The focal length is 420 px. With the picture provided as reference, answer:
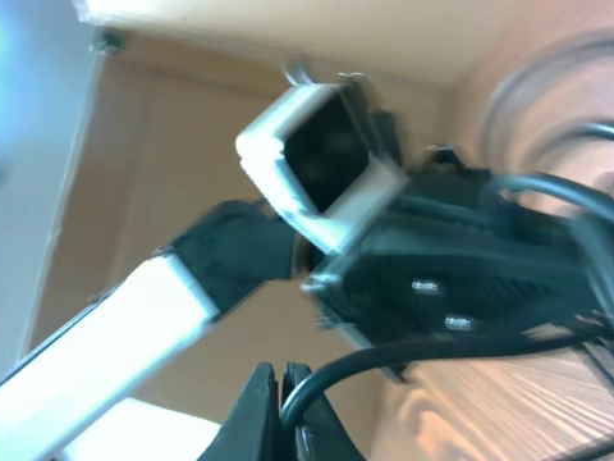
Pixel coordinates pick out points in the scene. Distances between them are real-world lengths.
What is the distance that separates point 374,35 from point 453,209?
0.701m

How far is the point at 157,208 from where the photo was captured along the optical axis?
0.857 m

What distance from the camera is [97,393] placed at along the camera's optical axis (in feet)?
0.809

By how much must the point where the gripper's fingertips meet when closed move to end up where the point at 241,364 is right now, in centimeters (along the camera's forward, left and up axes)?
(72.1, 12.6, -23.0)

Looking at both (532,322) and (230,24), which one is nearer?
(532,322)

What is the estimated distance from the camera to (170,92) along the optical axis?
87.2 cm

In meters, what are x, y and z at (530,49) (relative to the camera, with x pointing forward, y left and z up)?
(0.560, -0.295, 0.240)

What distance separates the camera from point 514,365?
0.430m

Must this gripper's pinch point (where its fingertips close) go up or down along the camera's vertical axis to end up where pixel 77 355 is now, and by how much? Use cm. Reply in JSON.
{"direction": "down", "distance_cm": 4.2}

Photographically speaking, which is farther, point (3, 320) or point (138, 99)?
point (3, 320)

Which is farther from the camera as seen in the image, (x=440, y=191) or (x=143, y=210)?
(x=143, y=210)

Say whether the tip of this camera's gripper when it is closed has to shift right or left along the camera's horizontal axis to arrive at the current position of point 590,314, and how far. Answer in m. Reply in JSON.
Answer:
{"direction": "right", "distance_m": 0.084}

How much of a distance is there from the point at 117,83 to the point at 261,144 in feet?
2.784

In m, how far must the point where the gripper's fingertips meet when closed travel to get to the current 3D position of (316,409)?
0.026

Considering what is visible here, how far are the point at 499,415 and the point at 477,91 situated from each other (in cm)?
50.9

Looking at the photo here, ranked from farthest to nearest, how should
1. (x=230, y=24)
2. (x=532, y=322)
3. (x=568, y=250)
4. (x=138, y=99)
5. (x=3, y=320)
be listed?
1. (x=3, y=320)
2. (x=138, y=99)
3. (x=230, y=24)
4. (x=532, y=322)
5. (x=568, y=250)

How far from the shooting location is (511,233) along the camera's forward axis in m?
0.136

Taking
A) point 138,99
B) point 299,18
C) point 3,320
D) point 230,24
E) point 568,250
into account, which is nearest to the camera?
point 568,250

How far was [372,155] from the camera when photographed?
0.591ft

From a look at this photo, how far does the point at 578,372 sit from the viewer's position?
0.345m

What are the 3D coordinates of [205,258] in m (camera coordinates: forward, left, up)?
(0.248, 0.062, -0.017)

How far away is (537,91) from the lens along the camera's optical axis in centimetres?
51.6

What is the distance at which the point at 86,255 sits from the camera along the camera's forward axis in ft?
2.770

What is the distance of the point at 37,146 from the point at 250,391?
2589 millimetres

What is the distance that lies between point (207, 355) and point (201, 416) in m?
0.123

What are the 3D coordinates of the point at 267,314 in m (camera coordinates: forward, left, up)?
(0.822, 0.078, -0.166)

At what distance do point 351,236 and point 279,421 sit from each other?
11.5 centimetres
